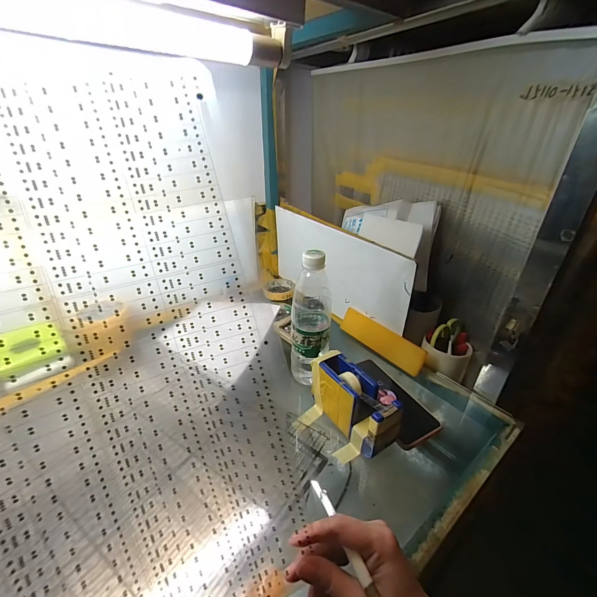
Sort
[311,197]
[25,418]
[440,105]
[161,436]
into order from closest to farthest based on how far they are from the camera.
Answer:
[25,418], [161,436], [440,105], [311,197]

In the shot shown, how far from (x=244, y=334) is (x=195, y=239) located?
80 millimetres

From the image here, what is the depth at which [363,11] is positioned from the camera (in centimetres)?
45.5

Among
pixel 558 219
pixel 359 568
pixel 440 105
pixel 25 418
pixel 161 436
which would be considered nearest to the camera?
pixel 25 418

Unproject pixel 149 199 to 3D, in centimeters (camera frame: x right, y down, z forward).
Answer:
(-10.5, -7.0, 21.4)

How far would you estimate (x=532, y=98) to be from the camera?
1.398 feet

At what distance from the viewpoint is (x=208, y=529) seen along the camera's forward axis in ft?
0.765

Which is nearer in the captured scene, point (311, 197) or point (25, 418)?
point (25, 418)

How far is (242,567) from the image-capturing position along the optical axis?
24.4 cm

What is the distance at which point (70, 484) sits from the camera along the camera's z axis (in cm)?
19.2

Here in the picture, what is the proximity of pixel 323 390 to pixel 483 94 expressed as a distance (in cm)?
52.4

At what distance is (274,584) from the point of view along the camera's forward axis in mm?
254

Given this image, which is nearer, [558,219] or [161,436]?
[161,436]

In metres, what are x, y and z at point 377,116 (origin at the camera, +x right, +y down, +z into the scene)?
(0.176, -0.404, 0.676)

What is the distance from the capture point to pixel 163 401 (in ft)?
0.722

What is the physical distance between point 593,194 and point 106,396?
0.506 meters

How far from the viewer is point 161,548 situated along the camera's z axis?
216mm

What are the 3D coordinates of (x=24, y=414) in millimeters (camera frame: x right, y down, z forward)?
(-166, 71, 184)

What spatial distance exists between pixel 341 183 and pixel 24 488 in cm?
82.3

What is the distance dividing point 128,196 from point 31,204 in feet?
0.182

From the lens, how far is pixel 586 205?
342mm

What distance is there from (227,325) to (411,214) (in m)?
0.523

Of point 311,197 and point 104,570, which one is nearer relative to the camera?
point 104,570
